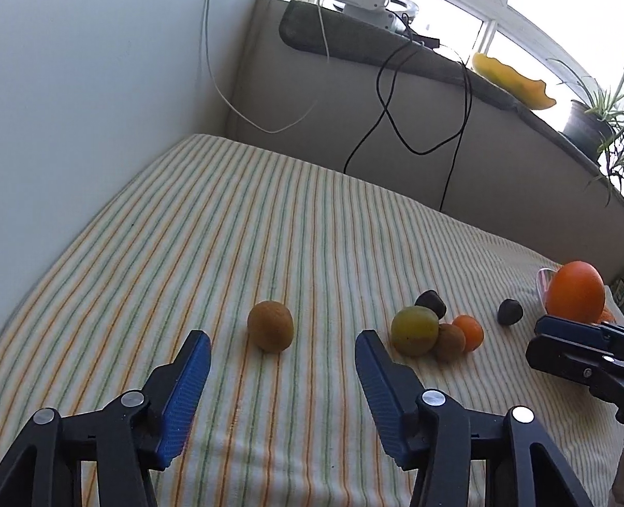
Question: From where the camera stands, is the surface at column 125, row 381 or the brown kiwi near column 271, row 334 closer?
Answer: the surface at column 125, row 381

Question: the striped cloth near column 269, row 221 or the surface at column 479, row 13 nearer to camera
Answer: the striped cloth near column 269, row 221

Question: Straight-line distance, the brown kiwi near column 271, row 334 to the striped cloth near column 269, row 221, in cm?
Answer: 11.8 cm

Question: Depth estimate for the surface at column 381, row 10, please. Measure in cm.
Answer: 41.3 cm

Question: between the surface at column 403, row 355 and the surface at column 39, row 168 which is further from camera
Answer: the surface at column 403, row 355

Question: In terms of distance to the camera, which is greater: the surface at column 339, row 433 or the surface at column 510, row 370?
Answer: the surface at column 510, row 370

